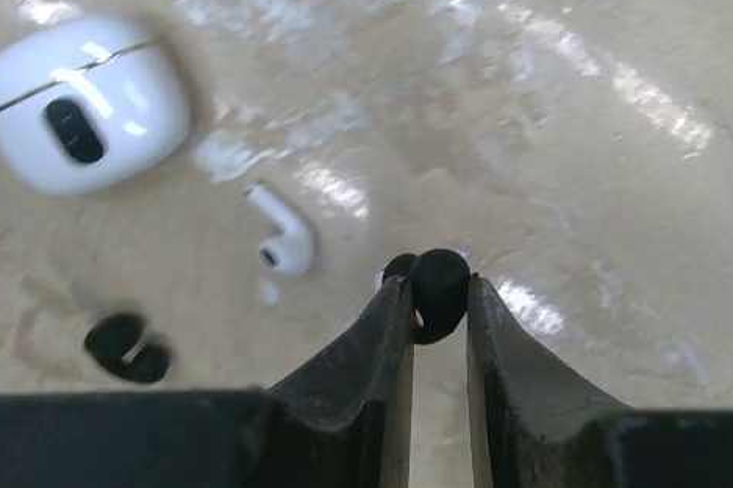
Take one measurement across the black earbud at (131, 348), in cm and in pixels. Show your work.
Real span ≈ 1.7 cm
Endpoints: (107, 370), (146, 336)
Apparent span = sqrt((146 - 107)^2 + (370 - 336)^2) = 52 px
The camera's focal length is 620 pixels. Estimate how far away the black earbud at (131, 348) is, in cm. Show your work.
Depth = focal length * real span / apparent span = 620 * 1.7 / 52 = 20.3 cm
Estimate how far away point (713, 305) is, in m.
0.209
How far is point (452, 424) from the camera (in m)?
0.219
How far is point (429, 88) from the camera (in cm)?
18.7
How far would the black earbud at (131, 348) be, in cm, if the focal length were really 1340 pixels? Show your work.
Depth = focal length * real span / apparent span = 1340 * 1.7 / 52 = 43.8 cm
